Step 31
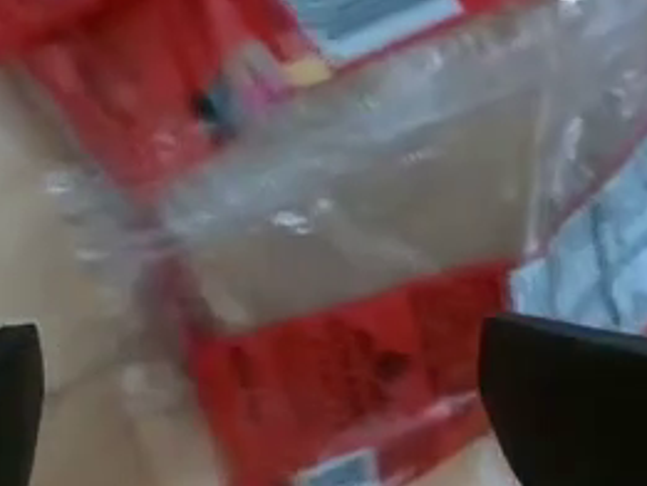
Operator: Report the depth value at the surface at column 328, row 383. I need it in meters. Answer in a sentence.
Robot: It's 0.126 meters away.
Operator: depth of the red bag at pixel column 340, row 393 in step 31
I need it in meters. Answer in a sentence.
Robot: I'd say 0.127 meters.
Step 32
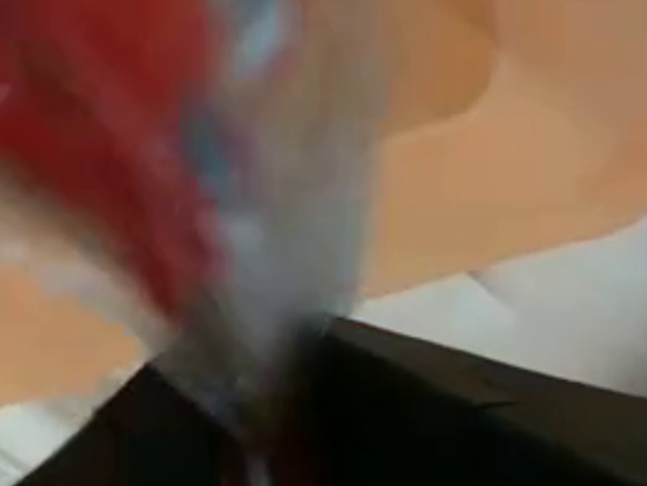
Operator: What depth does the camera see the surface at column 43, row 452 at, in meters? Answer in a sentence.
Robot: Its depth is about 0.233 meters.
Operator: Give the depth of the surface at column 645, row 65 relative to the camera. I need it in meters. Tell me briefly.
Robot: About 0.222 meters from the camera.
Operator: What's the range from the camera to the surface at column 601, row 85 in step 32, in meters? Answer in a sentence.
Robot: The camera is 0.222 meters from the surface at column 601, row 85 in step 32.
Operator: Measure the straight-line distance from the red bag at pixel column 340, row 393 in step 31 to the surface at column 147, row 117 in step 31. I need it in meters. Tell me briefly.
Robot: Close to 0.051 meters.
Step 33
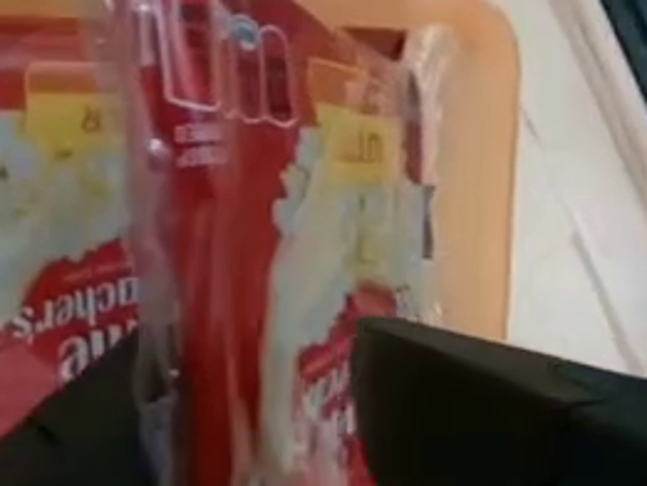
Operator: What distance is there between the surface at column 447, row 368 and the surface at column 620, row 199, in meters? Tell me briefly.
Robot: About 0.254 meters.
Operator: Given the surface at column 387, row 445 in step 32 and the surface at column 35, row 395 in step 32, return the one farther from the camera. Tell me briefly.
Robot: Probably the surface at column 35, row 395 in step 32.
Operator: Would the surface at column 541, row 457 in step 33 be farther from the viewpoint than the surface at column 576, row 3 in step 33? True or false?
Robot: False
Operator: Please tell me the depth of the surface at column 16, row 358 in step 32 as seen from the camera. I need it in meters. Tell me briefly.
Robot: Around 0.218 meters.
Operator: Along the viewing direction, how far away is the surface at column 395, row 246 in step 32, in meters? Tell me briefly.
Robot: 0.227 meters or so.
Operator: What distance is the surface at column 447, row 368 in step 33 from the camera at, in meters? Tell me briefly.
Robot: 0.084 meters or so.
